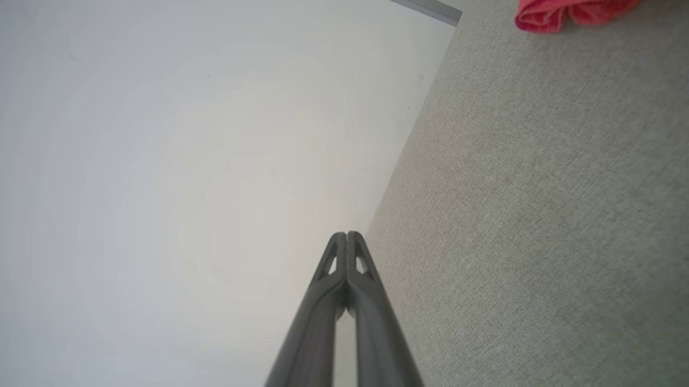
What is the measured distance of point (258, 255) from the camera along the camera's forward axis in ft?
2.217

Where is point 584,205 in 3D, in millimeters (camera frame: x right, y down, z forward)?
(120, 7, 131)

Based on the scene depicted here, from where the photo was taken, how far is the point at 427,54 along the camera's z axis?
0.520m

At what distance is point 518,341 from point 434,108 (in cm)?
24.7

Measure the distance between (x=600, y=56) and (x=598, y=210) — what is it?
0.082 meters

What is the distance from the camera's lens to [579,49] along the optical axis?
0.482 feet

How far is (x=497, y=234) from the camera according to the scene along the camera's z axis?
179 mm

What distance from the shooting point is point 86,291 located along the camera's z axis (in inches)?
24.94

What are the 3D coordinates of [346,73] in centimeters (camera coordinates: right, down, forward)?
(0.3, -23.6, 53.4)

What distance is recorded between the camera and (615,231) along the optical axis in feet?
0.379

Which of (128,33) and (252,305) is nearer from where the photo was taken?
(128,33)

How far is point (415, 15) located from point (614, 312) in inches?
20.95

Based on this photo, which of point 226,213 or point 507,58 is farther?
point 226,213

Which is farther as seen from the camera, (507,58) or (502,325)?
(507,58)

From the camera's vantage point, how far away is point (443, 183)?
0.253 meters

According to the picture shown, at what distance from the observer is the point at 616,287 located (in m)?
0.111

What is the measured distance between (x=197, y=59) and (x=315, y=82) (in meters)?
0.224
